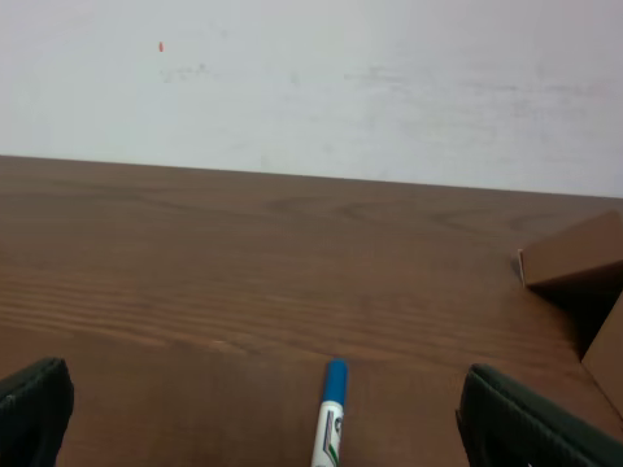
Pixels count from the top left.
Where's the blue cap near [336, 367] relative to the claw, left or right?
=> right
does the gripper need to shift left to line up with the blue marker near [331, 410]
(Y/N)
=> N
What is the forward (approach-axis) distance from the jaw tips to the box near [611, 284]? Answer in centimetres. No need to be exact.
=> 21 centimetres
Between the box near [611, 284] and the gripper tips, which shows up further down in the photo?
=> the gripper tips
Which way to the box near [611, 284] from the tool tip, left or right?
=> right
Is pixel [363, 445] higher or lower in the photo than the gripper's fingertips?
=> lower
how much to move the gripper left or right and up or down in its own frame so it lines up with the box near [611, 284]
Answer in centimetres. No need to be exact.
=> 27 centimetres to the right / 11 centimetres down
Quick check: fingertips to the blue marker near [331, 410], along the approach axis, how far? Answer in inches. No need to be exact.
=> 5 inches
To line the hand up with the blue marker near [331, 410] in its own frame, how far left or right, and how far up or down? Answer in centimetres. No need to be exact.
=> 4 centimetres to the right / 15 centimetres down
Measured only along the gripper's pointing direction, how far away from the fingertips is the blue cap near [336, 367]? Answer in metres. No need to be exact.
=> 0.16 metres
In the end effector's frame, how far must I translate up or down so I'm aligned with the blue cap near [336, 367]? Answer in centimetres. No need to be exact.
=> 15 centimetres down
